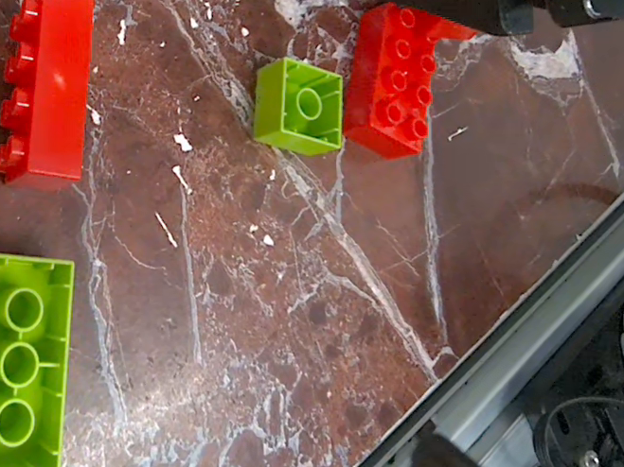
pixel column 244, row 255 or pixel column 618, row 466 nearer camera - pixel column 244, row 255
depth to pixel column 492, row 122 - 0.400 metres
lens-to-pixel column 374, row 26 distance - 0.331 metres
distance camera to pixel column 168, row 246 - 0.259 metres
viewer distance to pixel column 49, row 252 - 0.225 metres
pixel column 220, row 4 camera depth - 0.286 metres
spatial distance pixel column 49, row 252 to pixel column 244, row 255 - 0.087 metres
